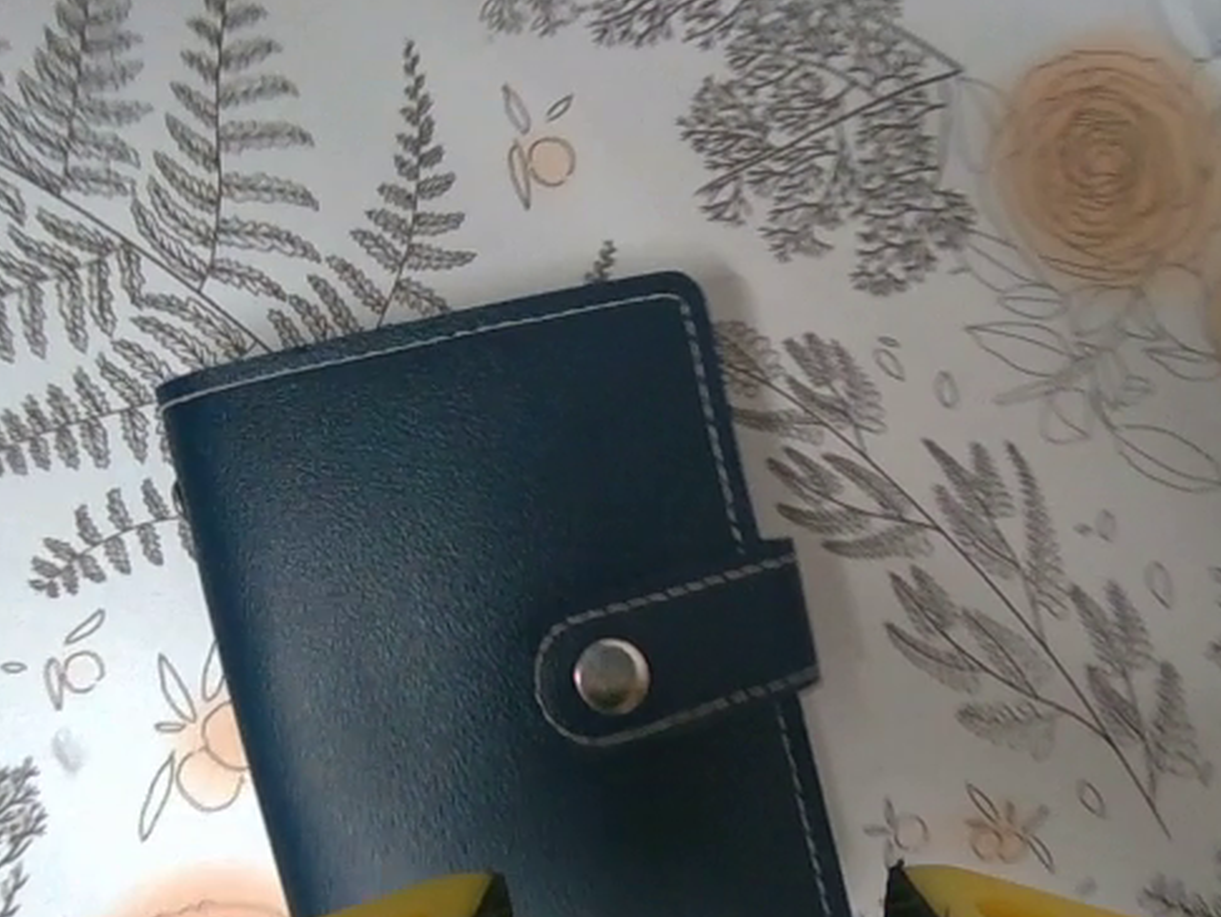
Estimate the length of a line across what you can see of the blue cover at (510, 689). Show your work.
Physical span ≈ 7.9 cm
Edge pixels: (249, 756), (802, 615)
Span in pixels = √((802 − 249)² + (756 − 615)²) = 571 px
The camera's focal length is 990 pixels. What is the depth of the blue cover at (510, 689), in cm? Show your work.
Distance = focal length × physical span ÷ span in pixels = 990 × 7.9 ÷ 571 = 13.7 cm
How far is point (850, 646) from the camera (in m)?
0.16
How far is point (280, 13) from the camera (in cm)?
14.8
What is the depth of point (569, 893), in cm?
13.4
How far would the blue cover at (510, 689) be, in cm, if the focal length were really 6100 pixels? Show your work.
Distance = focal length × physical span ÷ span in pixels = 6100 × 7.9 ÷ 571 = 84.4 cm
